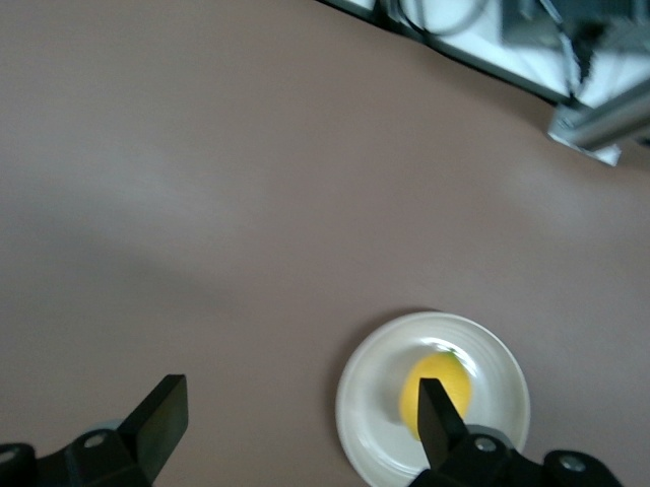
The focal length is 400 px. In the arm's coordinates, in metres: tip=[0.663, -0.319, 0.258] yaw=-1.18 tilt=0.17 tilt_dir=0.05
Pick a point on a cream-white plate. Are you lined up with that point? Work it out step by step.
Cream-white plate: at (380, 446)
Where the gripper would land: (305, 324)
Error right in the image: about 0.077 m
Error up in the image: about -0.128 m
Image right, in the arm's axes = (cos(yaw), sin(yaw)) = (cos(-1.18), sin(-1.18)) = (0.381, -0.925)
Image up, in the arm's axes = (-sin(yaw), cos(yaw)) = (0.925, 0.381)
Move = error right * image right + error up * image up = 0.077 * (0.381, -0.925) + (-0.128) * (0.925, 0.381) = (-0.089, -0.120) m
New position = tip + move = (0.663, -0.319) + (-0.089, -0.120) = (0.574, -0.439) m
Length of the move = sqrt((-0.089)^2 + (-0.120)^2) = 0.149 m
Lined up (within 0.02 m)? 0.149 >= 0.02, so no
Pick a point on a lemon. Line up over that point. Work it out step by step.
Lemon: at (443, 365)
Where the gripper would land: (305, 324)
Error right in the image: about 0.131 m
Error up in the image: about -0.037 m
Image right, in the arm's axes = (cos(yaw), sin(yaw)) = (cos(-1.18), sin(-1.18)) = (0.381, -0.925)
Image up, in the arm's axes = (-sin(yaw), cos(yaw)) = (0.925, 0.381)
Move = error right * image right + error up * image up = 0.131 * (0.381, -0.925) + (-0.037) * (0.925, 0.381) = (0.016, -0.135) m
New position = tip + move = (0.663, -0.319) + (0.016, -0.135) = (0.679, -0.454) m
Length of the move = sqrt(0.016^2 + (-0.135)^2) = 0.136 m
Lined up before the move (within 0.02 m)? 0.136 >= 0.02, so no
